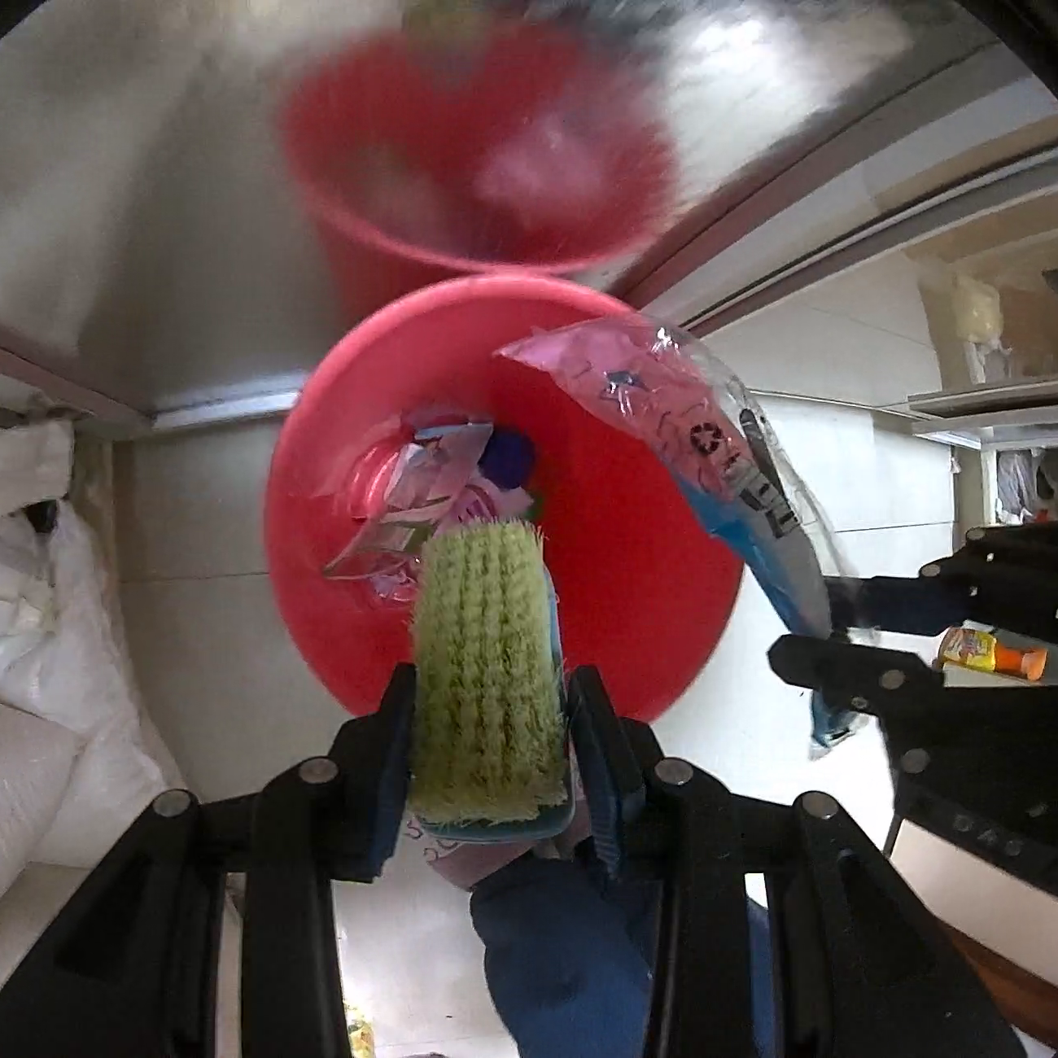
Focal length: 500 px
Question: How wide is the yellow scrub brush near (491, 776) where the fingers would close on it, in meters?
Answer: ~0.032 m.

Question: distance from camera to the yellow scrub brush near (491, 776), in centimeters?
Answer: ~9.2 cm.

